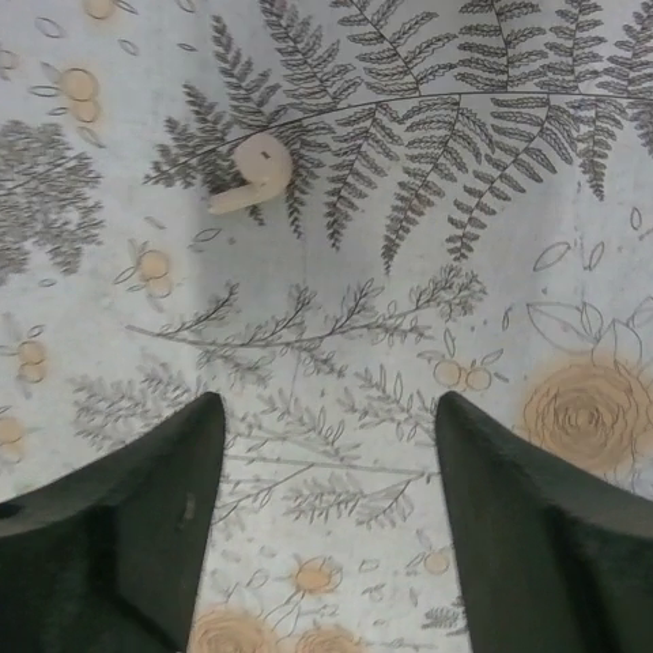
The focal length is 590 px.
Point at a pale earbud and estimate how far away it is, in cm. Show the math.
Pixel: (264, 163)
Endpoints: (241, 209), (275, 138)
Apparent size = √((275 − 241)² + (209 − 138)²) = 79 px
Physical size ≈ 2.4 cm
Depth = focal length × physical size ÷ apparent size = 590 × 2.4 ÷ 79 = 17.9 cm
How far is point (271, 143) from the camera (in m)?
0.18
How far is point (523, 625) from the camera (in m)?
0.08
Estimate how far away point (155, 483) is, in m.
0.09
